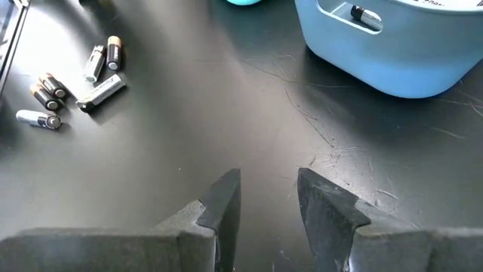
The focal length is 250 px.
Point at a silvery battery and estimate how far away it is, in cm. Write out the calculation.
Pixel: (113, 84)
Edges: (80, 108), (120, 79)
Apparent size = √((120 − 80)² + (108 − 79)²) = 49 px
Actual size ≈ 4.9 cm
Depth = focal length × actual size / apparent size = 250 × 4.9 / 49 = 25.0 cm
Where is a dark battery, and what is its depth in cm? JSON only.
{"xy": [50, 104], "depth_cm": 25.9}
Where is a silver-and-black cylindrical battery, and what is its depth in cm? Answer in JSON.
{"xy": [115, 44], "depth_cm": 28.2}
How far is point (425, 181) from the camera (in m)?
0.147
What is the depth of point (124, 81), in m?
0.261
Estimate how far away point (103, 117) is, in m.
0.243
